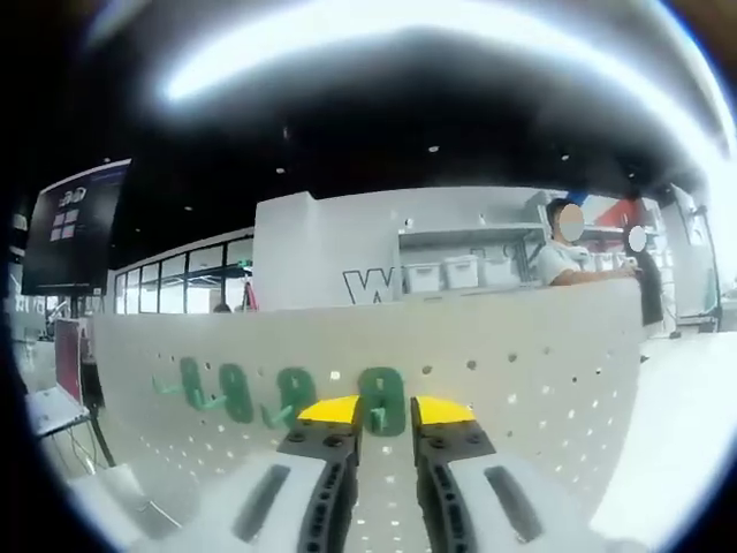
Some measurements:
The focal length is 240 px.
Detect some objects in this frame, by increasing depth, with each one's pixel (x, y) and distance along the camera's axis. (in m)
- green hook: [200, 404]; 0.135 m
- green hook: [378, 414]; 0.163 m
- white storage bin: [495, 272]; 1.944 m
- white storage bin: [462, 272]; 1.954 m
- white storage bin: [420, 278]; 2.023 m
- metal shelf: [496, 232]; 2.189 m

